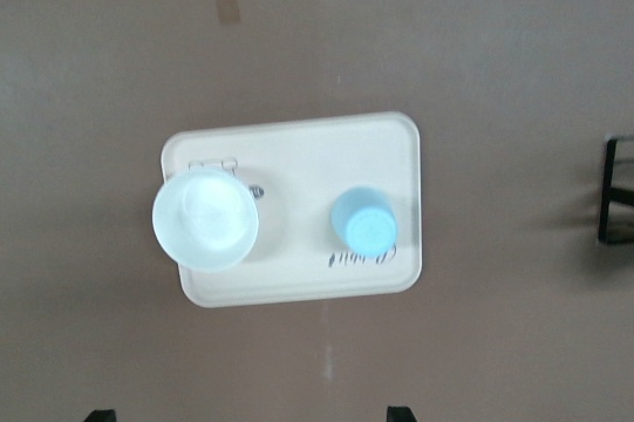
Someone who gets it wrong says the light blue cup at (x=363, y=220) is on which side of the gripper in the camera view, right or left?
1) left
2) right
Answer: 1
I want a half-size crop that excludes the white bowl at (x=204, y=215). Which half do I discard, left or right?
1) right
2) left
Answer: 2
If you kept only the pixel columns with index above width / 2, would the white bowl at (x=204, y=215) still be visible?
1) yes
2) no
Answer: 2
